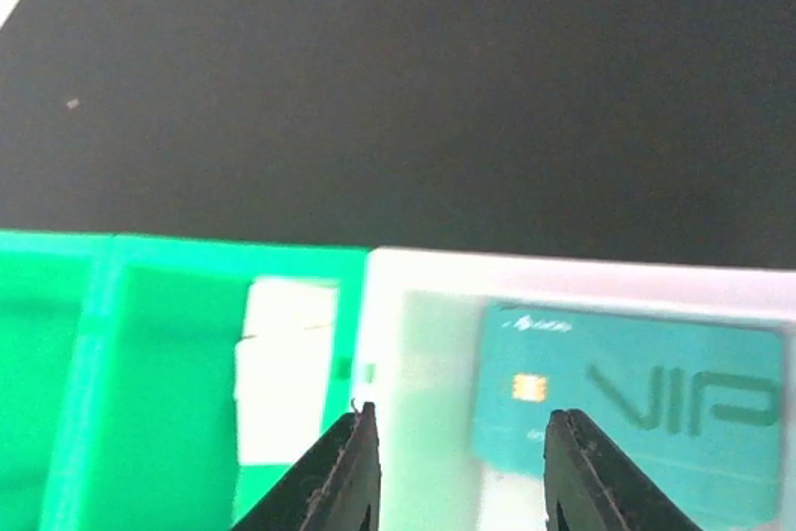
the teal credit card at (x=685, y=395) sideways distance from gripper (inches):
right 2.8
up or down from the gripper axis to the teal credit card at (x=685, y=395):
down
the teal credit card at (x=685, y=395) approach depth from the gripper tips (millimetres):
72
